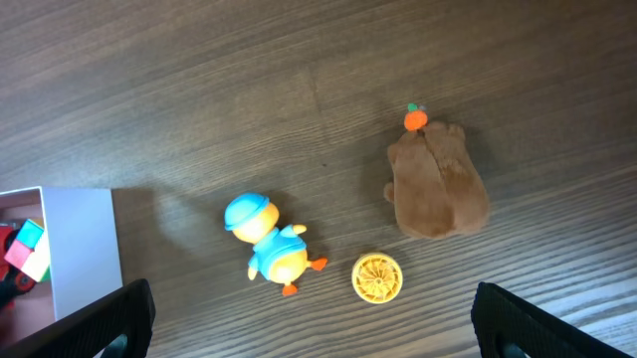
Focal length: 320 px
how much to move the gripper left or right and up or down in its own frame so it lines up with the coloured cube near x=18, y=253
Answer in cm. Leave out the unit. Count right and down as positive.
(-31.4, 14.1)
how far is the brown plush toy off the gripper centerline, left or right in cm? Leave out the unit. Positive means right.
10.1
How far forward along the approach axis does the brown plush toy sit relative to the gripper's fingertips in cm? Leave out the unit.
17.0
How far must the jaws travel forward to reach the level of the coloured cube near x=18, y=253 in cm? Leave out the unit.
20.0
